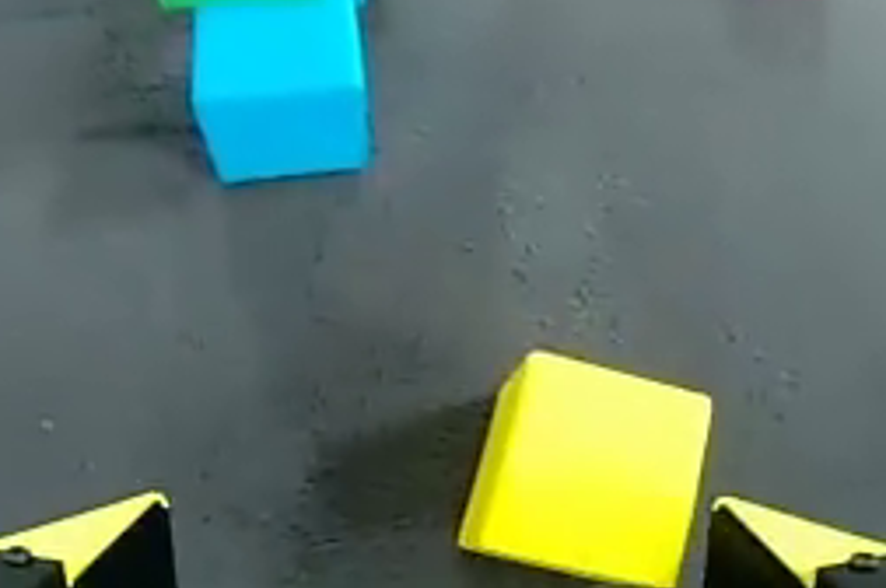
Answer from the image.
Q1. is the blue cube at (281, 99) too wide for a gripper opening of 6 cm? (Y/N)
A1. N

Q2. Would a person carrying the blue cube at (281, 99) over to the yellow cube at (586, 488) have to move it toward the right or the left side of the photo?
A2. Right

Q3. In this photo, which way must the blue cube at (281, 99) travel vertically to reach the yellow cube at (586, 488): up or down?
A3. Down

